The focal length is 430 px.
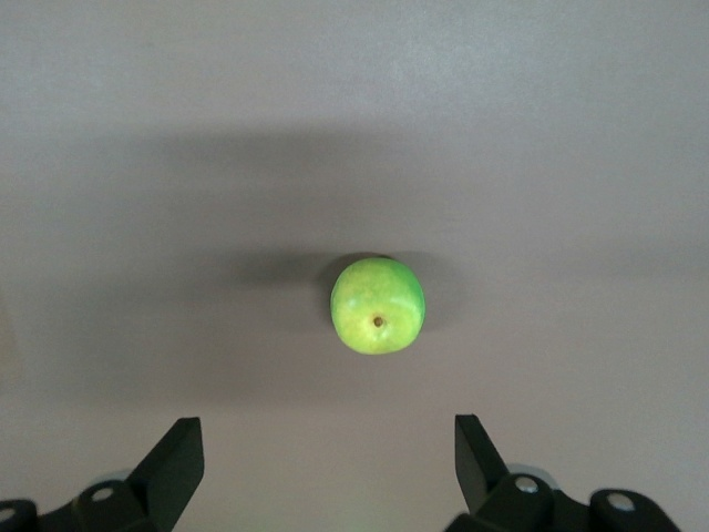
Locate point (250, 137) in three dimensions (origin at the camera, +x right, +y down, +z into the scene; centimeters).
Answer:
(-8.9, -10.9, 36.0)

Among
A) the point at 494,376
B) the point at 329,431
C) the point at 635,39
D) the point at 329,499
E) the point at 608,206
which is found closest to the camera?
the point at 635,39

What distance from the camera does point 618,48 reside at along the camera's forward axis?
327 mm

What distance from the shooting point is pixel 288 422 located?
1.546 ft

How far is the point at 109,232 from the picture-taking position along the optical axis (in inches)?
15.57

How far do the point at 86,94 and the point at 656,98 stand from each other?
0.463 m

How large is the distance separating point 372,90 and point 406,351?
0.813 ft

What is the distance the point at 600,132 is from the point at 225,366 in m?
0.412

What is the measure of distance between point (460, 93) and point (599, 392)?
0.337 metres

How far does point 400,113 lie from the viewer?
0.350 meters

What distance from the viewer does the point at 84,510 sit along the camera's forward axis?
97 mm

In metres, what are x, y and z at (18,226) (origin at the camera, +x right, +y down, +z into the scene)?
(-0.316, -0.038, 0.396)

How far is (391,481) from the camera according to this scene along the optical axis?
19.67 inches

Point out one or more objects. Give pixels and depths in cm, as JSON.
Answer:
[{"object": "apple", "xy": [378, 305], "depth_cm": 34.5}]

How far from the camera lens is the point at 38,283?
16.42 inches

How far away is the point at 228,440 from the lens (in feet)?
1.587

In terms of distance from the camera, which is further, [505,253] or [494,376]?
[494,376]

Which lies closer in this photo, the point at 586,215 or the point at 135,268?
the point at 586,215
